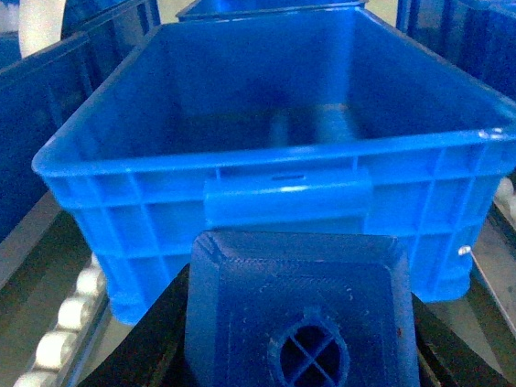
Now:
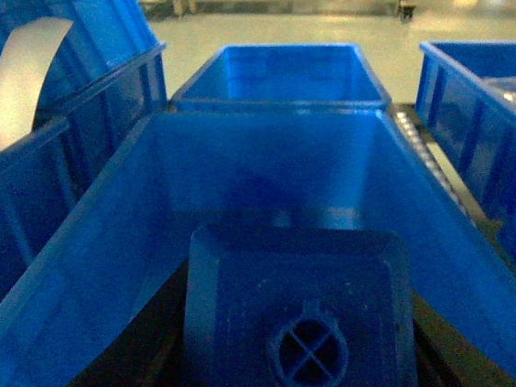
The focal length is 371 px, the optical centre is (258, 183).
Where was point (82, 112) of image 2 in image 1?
[96, 36]
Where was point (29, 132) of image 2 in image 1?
[59, 40]
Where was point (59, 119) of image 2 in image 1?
[82, 33]
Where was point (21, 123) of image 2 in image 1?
[49, 36]
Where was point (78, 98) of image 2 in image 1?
[92, 22]
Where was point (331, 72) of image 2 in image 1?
[316, 4]
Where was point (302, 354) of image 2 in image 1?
on the gripper
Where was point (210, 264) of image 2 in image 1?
on the gripper
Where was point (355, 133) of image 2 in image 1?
[338, 29]
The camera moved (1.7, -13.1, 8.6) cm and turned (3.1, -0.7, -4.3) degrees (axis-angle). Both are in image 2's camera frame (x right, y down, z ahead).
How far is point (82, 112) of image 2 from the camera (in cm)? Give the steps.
Match in image 1: (96, 36)
Lens distortion: small
Without the rotation = (96, 36) rotated by (-3.1, 0.7, 4.3) degrees = (115, 48)
Parallax in y = 48 - 112 = -64 px
Pixels from centre = 48 - 183 = -135 px
Depth = (focal length * move down - pixels from centre * move ahead) / parallax = (371 * (-13.1) - (-135) * 8.6) / (-64) = (-4860.1 - (-1161)) / (-64) = -3699.1 / (-64) = 57.8 cm
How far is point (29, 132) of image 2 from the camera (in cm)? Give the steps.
Match in image 1: (59, 40)
Lens distortion: small
Without the rotation = (59, 40) rotated by (-3.1, 0.7, 4.3) degrees = (79, 50)
Parallax in y = 50 - 132 = -82 px
Pixels from centre = 50 - 183 = -133 px
Depth = (focal length * move down - pixels from centre * move ahead) / parallax = (371 * (-13.1) - (-133) * 8.6) / (-82) = (-4860.1 - (-1143.8)) / (-82) = -3716.3 / (-82) = 45.3 cm
